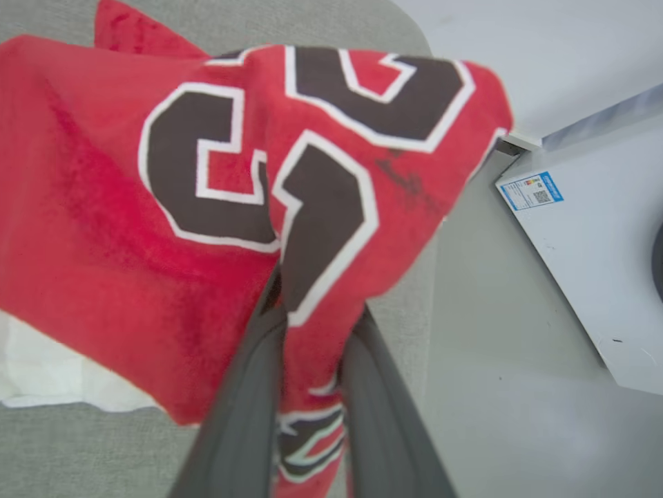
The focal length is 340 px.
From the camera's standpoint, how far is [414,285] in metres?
0.27

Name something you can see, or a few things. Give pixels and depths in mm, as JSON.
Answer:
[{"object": "garment", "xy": [96, 228], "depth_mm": 107}]

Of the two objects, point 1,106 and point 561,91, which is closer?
point 1,106

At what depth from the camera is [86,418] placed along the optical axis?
15.2cm

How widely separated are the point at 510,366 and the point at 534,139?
0.53 meters

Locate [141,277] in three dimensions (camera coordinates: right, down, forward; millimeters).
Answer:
(-62, 9, 106)

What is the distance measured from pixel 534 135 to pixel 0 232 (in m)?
0.92

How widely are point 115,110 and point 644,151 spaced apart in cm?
84.6

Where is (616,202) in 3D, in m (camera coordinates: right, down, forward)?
(0.563, -0.092, 0.690)

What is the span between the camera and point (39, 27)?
16.0cm

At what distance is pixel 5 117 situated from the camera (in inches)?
4.24

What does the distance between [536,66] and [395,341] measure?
0.57 m

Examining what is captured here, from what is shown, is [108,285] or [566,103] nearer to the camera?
[108,285]

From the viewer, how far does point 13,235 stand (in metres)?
0.10

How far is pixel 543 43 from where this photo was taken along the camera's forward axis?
20.77 inches

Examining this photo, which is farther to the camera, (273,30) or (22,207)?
(273,30)

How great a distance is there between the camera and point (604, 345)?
92.2 cm

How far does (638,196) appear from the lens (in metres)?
0.65
